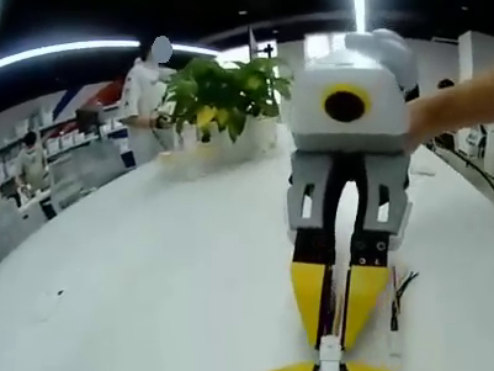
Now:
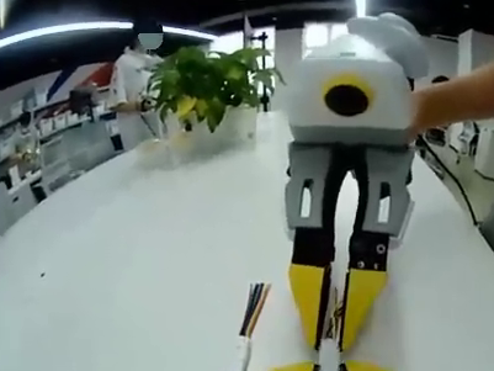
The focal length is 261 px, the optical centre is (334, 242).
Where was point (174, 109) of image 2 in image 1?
[192, 120]
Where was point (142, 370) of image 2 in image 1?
out of view
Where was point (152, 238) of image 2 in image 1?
[185, 250]
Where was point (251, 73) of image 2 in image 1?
[270, 82]
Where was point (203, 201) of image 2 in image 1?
[236, 211]
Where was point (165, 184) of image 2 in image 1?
[189, 196]
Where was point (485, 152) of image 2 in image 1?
out of view
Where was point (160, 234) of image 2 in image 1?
[194, 246]
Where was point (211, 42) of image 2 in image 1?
[214, 57]
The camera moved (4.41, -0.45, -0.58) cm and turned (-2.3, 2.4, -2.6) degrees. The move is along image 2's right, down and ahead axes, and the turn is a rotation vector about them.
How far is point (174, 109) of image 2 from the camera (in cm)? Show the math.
Match in image 1: (192, 120)
Lens distortion: too large to triangulate
Depth by eye ≈ 53.4 cm
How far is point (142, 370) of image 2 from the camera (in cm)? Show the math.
Match in image 1: out of view, so can't triangulate
Depth by eye ≈ 13.4 cm
